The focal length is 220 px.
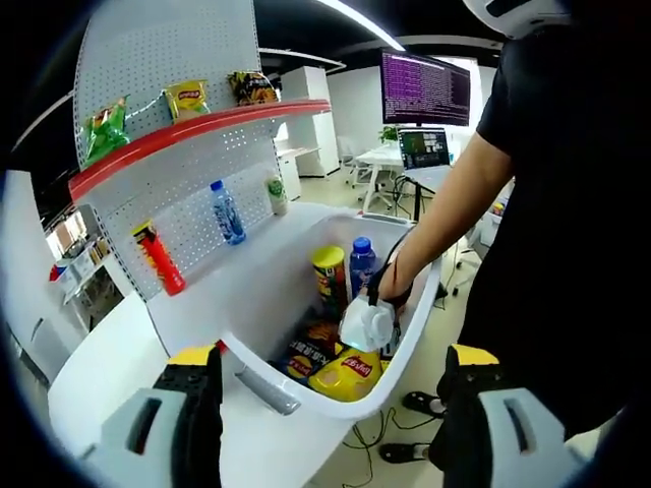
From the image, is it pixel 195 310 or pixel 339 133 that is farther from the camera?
pixel 339 133

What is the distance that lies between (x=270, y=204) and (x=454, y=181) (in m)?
0.712

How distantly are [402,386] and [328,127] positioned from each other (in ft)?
15.433

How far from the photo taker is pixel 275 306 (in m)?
0.435

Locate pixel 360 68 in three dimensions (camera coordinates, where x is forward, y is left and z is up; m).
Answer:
(3.594, -0.636, 4.059)

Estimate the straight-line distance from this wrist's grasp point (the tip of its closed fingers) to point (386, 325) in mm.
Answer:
183

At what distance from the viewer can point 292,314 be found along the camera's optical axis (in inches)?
19.08

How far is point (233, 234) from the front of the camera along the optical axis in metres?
0.620

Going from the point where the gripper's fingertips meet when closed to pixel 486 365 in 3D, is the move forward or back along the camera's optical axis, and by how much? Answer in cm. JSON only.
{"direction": "back", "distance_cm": 5.6}

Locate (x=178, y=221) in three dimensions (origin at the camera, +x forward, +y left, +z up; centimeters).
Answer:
(53.2, 47.4, 8.0)

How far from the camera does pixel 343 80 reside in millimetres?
3960

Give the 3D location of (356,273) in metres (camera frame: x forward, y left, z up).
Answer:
(0.500, -0.056, -0.063)

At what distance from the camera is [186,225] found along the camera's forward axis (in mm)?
559

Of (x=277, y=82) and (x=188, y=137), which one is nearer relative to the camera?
(x=188, y=137)

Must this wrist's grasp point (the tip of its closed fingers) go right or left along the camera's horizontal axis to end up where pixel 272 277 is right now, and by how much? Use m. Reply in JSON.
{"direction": "left", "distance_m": 0.122}

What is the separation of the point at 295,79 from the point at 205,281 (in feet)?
15.177

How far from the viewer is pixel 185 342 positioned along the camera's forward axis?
0.333 metres

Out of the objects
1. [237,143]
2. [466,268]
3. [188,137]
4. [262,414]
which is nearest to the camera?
[188,137]

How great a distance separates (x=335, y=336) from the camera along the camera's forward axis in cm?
46.2

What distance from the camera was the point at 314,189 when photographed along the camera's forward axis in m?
3.841

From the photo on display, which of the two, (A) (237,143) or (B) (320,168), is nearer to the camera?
(A) (237,143)

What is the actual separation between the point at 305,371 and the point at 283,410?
0.597 feet

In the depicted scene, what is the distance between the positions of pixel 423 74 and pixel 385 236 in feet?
2.675

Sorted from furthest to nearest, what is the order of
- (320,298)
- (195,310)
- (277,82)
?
(277,82) → (320,298) → (195,310)

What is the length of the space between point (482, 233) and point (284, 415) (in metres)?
1.354

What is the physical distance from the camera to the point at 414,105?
752 millimetres

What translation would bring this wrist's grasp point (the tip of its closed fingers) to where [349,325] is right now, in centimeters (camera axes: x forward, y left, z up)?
(18.3, -2.8, -6.8)
